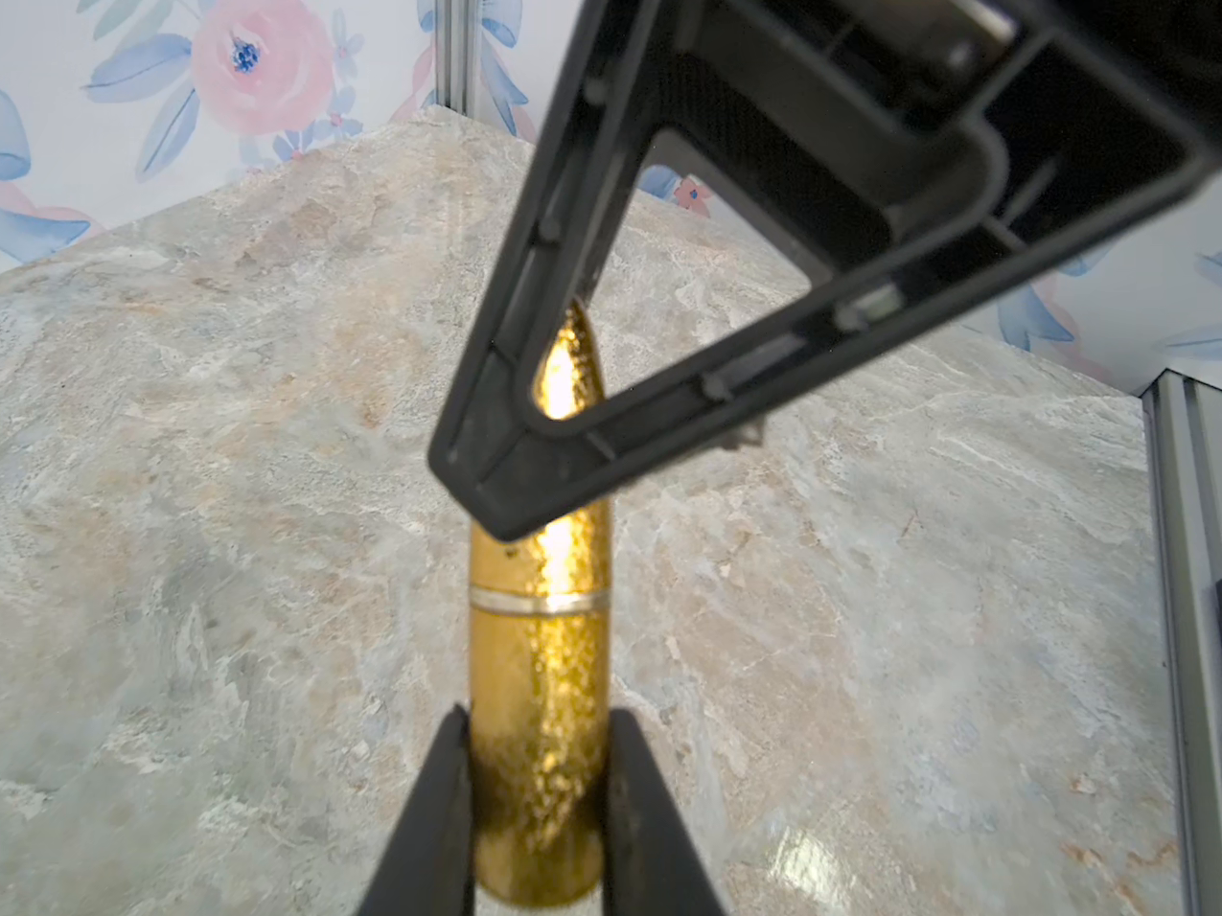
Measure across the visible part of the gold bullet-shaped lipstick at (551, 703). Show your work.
Physical size: about 1.7 cm
Edge pixels: (471, 703), (608, 703)
Size in pixels = 608 - 471 = 137 px
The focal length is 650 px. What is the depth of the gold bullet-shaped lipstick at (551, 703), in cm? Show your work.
Depth = focal length * physical size / size in pixels = 650 * 1.7 / 137 = 8.1 cm
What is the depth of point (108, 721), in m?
0.260
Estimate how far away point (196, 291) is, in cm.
45.8
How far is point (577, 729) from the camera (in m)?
0.080
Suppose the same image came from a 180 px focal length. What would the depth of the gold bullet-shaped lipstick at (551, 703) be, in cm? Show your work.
Depth = focal length * physical size / size in pixels = 180 * 1.7 / 137 = 2.2 cm
